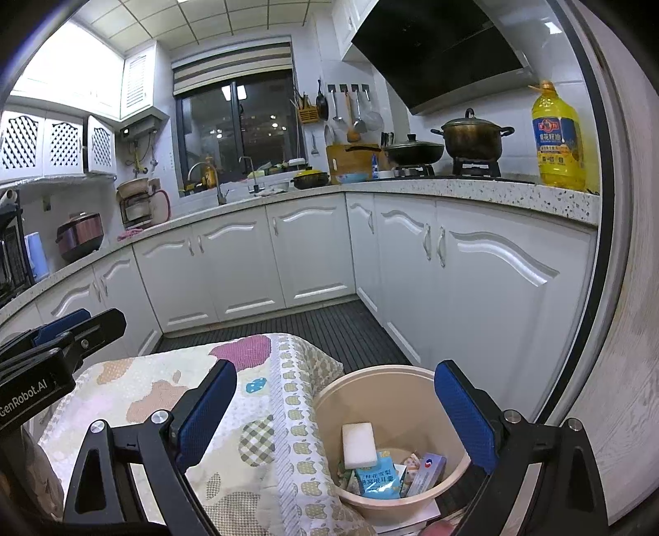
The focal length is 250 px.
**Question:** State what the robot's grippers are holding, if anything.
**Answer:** nothing, both are empty

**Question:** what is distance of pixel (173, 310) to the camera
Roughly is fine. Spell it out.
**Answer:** One hundred forty-six centimetres

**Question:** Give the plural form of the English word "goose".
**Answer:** geese

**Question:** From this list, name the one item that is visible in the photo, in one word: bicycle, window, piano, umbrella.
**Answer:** window

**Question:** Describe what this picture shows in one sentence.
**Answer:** A wide-angle view of a kitchen with white cabinets, pots on a stove, a patterned cloth and a beige bin holding small items, with black and blue grippers in the foreground.

